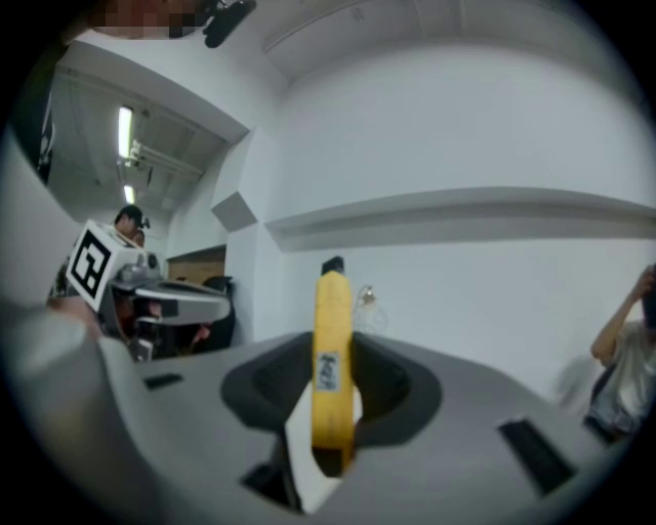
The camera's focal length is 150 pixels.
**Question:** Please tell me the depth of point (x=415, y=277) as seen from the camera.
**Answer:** 56 centimetres

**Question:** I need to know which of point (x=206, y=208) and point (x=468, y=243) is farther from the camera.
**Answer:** Point (x=206, y=208)

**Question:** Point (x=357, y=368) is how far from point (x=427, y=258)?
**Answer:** 58 centimetres

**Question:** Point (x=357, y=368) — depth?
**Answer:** 10 centimetres

